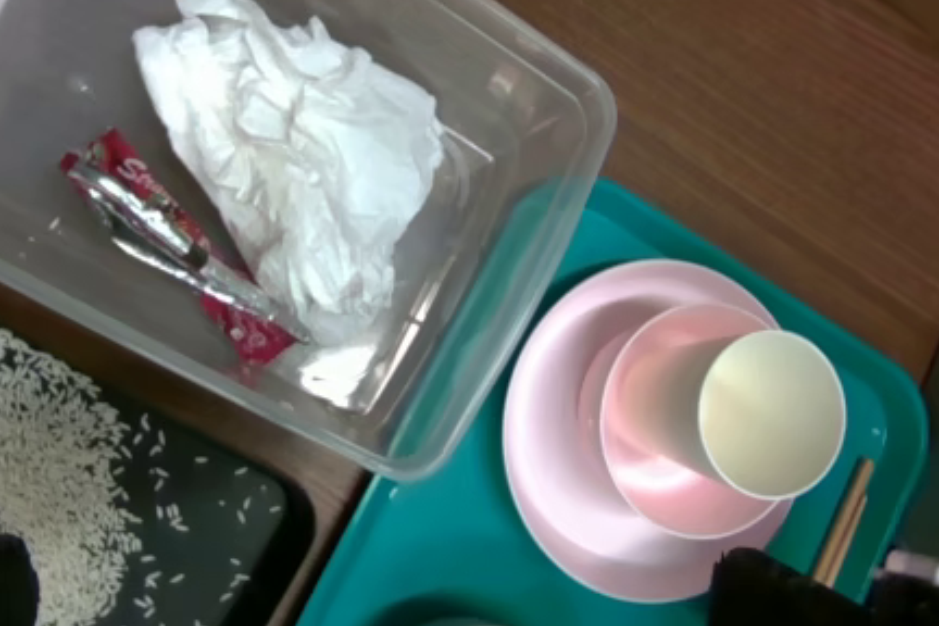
Query: For someone behind the camera facing the same way, is the red wrapper on their left-hand side? Format: JSON
Result: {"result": "yes"}
Query: Knock the red wrapper into the cup: which way does the cup go on camera, right or left? Format: JSON
Result: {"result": "right"}
Query: For the shortest reach from an image edge to the pale-pink plate at (631,561), should the arm enter from the left or right edge? Format: JSON
Result: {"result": "right"}
